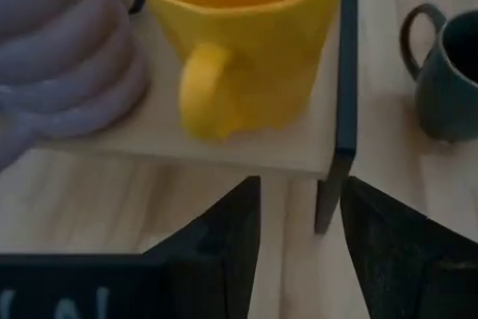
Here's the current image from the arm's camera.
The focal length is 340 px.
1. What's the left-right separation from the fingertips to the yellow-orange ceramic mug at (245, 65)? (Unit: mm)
23 mm left
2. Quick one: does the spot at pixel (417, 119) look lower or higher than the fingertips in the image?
higher
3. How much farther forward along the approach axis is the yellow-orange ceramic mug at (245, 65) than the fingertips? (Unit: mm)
approx. 47 mm
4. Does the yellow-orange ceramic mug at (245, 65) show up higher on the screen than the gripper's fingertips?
yes
